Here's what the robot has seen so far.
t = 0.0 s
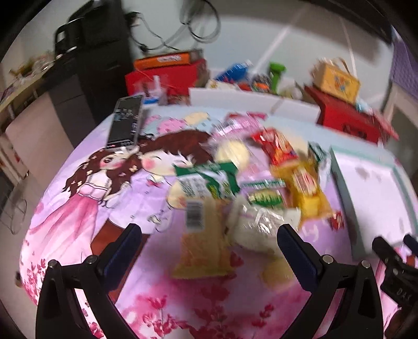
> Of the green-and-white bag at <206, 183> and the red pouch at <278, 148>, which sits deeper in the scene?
The red pouch
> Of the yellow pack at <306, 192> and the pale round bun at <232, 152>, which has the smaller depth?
The yellow pack
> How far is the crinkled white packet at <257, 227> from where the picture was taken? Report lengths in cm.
16.6 cm
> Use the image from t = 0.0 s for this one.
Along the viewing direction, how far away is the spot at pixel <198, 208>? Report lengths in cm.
17.5 cm
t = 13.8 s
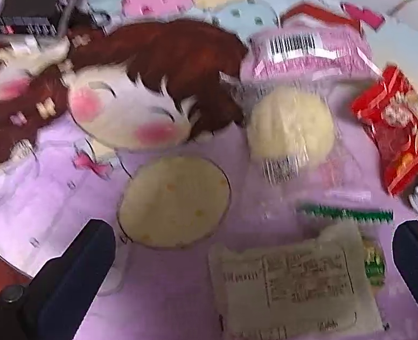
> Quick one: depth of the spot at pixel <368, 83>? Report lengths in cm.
21.3 cm
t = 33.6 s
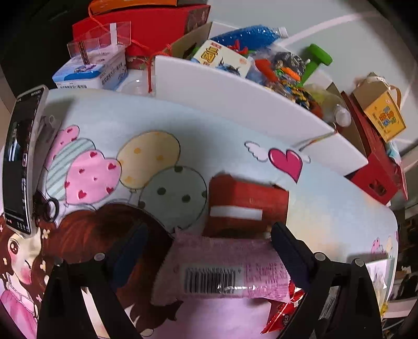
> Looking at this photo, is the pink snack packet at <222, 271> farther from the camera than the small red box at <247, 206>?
Nope
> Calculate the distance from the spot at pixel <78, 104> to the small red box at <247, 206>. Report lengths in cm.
24.3 cm
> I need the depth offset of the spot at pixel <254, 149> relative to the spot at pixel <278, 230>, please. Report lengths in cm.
7.5 cm
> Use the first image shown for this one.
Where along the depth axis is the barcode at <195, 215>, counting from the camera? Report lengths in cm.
16.9 cm
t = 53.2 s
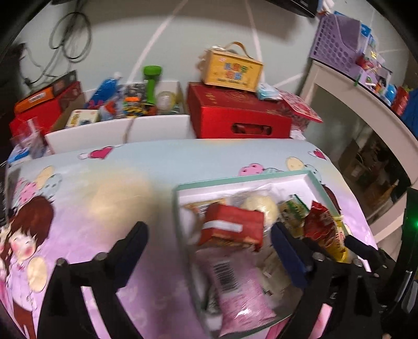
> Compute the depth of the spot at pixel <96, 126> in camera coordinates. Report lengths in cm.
29.3 cm
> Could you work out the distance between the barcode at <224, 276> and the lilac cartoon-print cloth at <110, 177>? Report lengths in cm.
24.7 cm
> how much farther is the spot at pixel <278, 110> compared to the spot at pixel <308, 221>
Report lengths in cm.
31.7 cm
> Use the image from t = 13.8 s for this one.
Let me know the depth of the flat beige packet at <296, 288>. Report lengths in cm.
15.4 cm
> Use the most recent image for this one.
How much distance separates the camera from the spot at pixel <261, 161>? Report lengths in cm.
34.5 cm
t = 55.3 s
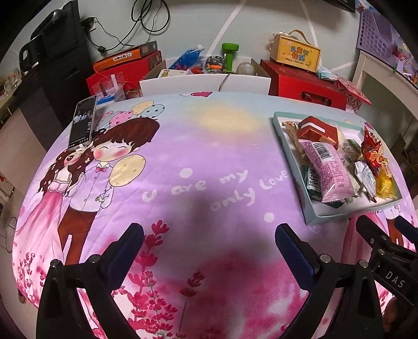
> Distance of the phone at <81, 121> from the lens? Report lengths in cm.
29.5 cm
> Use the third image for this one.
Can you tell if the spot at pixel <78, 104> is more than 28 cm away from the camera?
Nope
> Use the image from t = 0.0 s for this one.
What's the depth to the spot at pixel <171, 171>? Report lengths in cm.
25.1 cm
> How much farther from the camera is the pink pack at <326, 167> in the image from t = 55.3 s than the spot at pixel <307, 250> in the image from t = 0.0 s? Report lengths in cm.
9.3 cm
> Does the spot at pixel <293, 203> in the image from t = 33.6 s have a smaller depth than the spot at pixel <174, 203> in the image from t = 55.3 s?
Yep
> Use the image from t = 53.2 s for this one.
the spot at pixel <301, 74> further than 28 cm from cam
Yep
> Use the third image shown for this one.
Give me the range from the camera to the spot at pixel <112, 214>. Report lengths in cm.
11.8 cm
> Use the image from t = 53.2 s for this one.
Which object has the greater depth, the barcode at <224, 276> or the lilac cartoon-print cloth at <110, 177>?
The lilac cartoon-print cloth
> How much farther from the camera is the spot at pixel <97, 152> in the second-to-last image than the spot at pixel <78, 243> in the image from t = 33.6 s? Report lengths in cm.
18.7 cm
